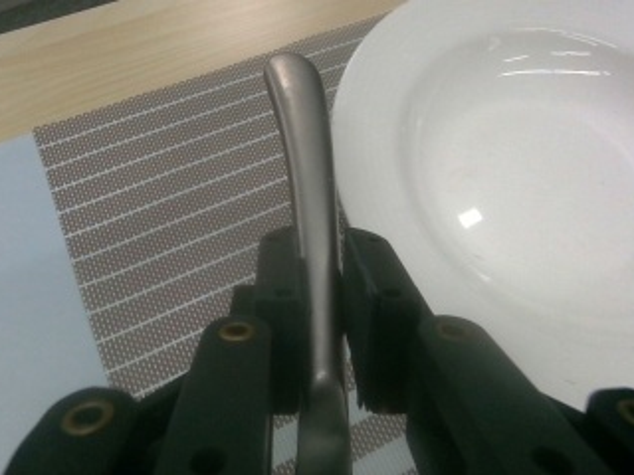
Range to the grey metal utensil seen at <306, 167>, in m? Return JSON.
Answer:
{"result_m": 0.103}
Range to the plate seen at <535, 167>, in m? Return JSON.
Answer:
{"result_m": 0.212}
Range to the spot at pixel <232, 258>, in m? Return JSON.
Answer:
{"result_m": 0.185}
